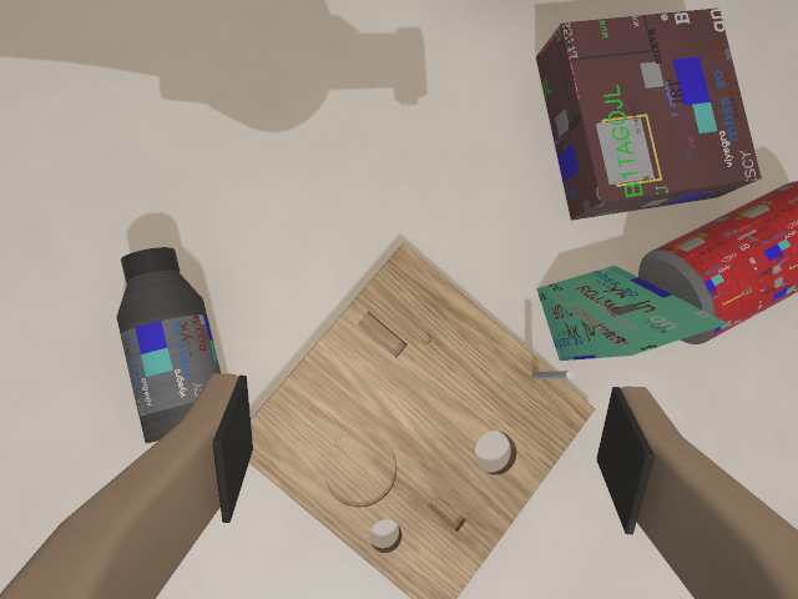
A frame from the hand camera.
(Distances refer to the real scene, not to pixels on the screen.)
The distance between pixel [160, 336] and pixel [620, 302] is 26.7 centimeters.
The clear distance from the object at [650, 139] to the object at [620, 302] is 3.5 centimeters.
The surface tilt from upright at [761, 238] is 68°.
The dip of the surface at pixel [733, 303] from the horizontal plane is 27°.
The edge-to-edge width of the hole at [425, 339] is 0.7 centimeters.
